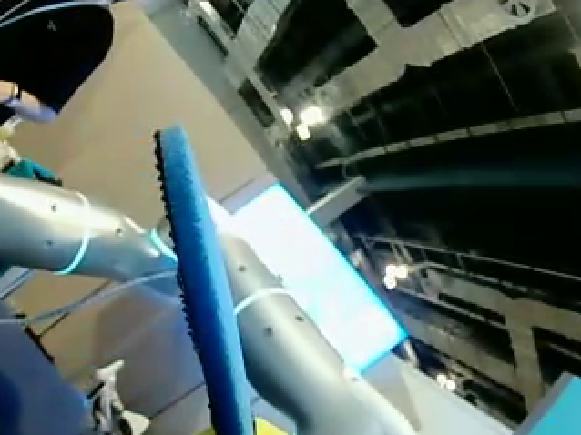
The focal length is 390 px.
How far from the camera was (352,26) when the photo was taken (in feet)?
15.278

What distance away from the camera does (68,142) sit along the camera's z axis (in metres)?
2.073

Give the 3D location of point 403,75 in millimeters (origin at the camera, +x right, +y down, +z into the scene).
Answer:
(1514, -1908, 4745)

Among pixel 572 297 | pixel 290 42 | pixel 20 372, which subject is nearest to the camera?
pixel 20 372

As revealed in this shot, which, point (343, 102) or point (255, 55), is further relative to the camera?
point (255, 55)

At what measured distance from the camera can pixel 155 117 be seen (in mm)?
2220

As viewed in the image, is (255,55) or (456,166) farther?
(255,55)

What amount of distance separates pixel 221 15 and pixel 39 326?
20.936ft

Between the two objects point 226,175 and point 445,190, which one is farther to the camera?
point 445,190

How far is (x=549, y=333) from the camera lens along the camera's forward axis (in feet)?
15.300

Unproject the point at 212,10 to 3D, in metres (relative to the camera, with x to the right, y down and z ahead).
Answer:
(-1.353, -4.006, 6.490)

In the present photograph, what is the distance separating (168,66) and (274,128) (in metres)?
5.127

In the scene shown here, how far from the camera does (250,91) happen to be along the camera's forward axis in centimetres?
712.5

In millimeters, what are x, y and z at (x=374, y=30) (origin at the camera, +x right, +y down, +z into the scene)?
(1100, -2403, 4430)

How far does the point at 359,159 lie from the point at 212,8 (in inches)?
155.13

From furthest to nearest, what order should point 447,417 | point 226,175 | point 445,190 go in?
point 445,190 > point 447,417 > point 226,175

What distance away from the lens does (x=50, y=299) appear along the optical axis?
1.896 metres

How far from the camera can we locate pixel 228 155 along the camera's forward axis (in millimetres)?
2310

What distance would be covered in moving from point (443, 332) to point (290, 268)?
19.628 ft

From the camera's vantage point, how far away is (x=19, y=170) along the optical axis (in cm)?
134.8

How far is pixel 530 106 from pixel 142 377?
14.541ft

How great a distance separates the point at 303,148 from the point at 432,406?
543.0cm

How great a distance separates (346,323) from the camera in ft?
5.658
